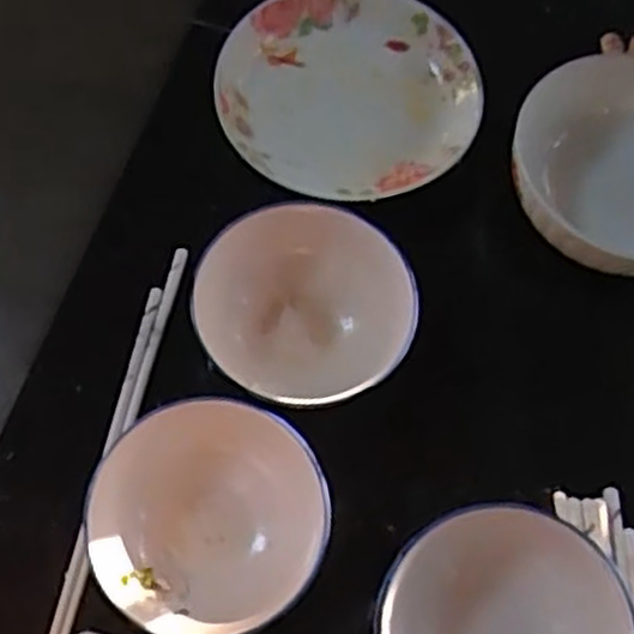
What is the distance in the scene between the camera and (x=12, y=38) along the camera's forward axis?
149.1cm

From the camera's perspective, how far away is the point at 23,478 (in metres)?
0.51

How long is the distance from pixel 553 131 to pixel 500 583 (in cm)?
29.9

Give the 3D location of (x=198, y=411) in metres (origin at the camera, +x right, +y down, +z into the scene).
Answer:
(-0.065, 0.052, 0.478)

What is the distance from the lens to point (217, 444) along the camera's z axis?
0.48 meters

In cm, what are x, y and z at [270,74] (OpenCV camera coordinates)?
(-3.3, -17.0, 61.2)

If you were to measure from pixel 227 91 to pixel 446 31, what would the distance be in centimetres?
16.1

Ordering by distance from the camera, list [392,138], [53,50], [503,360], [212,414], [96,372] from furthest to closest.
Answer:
[53,50]
[503,360]
[392,138]
[96,372]
[212,414]

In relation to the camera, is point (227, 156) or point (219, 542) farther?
point (227, 156)

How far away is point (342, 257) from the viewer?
0.53 m

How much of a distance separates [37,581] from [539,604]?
281 mm

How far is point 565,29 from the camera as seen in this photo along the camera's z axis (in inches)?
30.05

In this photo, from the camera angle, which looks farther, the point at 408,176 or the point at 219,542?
the point at 408,176

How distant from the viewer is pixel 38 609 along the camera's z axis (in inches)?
19.99

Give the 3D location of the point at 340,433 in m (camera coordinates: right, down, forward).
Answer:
(0.018, 0.089, 0.675)

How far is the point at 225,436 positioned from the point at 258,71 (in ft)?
0.88

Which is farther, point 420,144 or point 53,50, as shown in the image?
point 53,50

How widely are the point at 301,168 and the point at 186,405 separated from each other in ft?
0.63

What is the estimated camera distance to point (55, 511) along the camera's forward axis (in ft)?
1.66

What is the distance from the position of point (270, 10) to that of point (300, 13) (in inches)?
0.86

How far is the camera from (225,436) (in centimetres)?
48.3

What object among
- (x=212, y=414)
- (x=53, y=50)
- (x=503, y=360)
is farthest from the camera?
(x=53, y=50)

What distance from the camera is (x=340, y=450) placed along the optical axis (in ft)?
2.22
